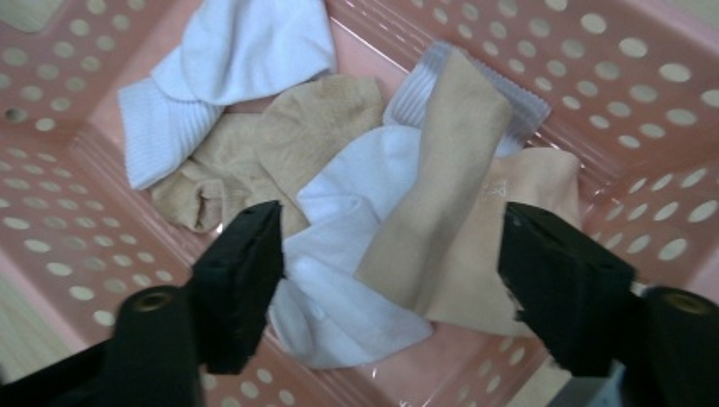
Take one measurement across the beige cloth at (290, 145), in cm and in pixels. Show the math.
Actual size ~ 12.3 cm
Opposite edges: (202, 232), (360, 78)
Size in the image = sqrt((360 - 202)**2 + (232 - 78)**2) = 221 px
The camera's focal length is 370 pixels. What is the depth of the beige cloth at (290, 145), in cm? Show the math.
Depth = focal length * actual size / size in the image = 370 * 12.3 / 221 = 20.6 cm
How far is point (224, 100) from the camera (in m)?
0.20
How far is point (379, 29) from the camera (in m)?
0.20
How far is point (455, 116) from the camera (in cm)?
12.8
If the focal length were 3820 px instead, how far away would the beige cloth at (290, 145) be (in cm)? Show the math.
Depth = focal length * actual size / size in the image = 3820 * 12.3 / 221 = 212.6 cm
